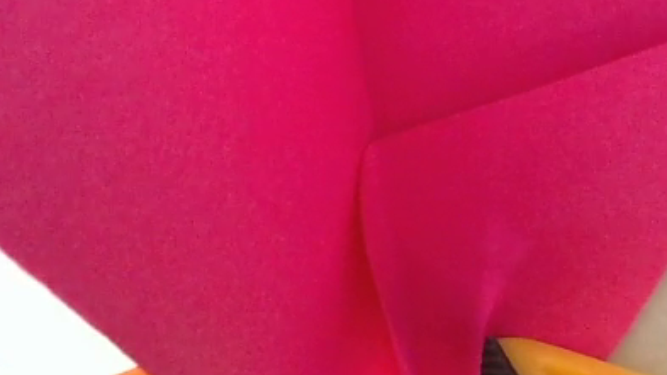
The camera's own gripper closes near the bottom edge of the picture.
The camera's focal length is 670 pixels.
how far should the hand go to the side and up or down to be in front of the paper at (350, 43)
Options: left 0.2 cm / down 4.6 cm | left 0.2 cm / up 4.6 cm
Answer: left 0.2 cm / up 4.6 cm
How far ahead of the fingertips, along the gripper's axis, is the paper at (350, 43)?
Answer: 0.6 cm.
